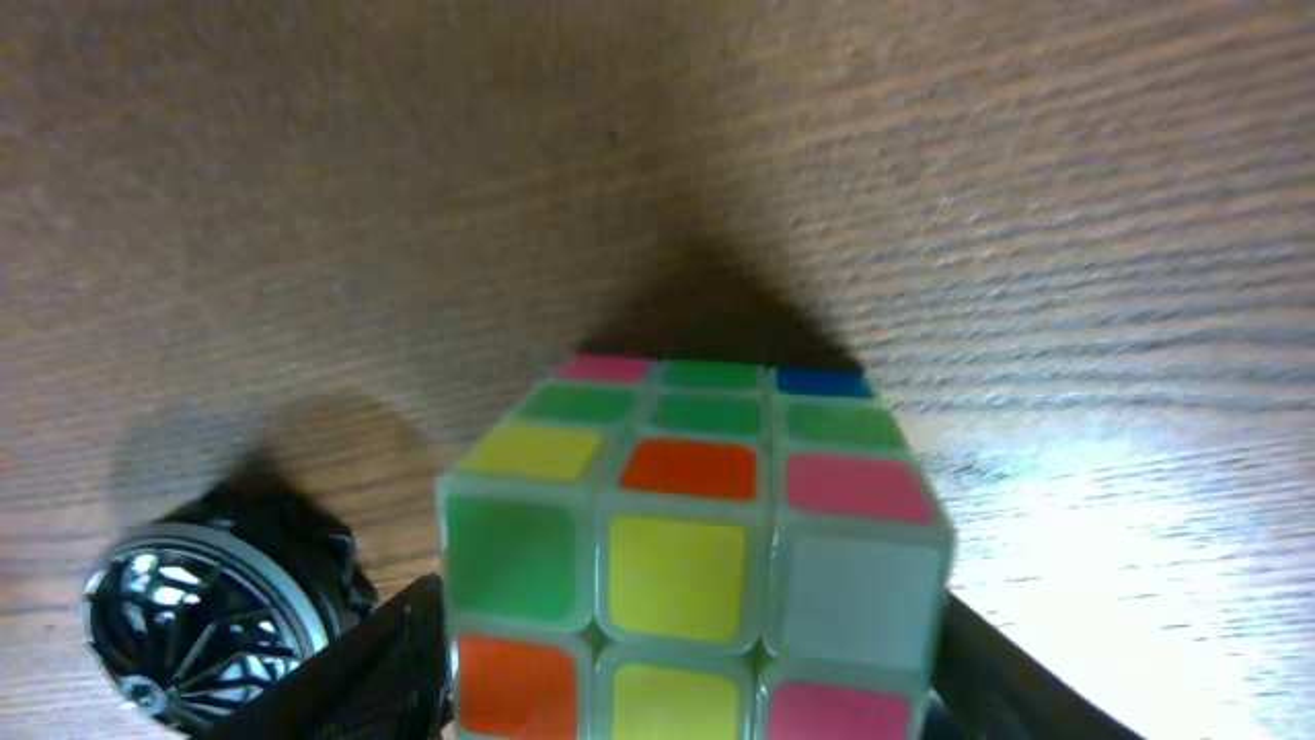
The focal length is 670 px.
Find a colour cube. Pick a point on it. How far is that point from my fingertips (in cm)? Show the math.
Where the fingertips would meet: at (650, 612), depth ≈ 9.5 cm
Colour cube: at (695, 533), depth ≈ 7.2 cm
Ahead = object depth - fingertip depth = 7.2 - 9.5 = -2.3 cm
Right of the fingertips ≈ 0.5 cm
Down from the fingertips ≈ -1.7 cm
Straight-line distance = √(ahead² + right² + down²) = √((-2.3)² + 0.5² + (-1.7)²) = 2.9 cm
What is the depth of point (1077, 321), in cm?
11.3
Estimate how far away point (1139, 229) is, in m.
0.107
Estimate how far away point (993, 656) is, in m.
0.069
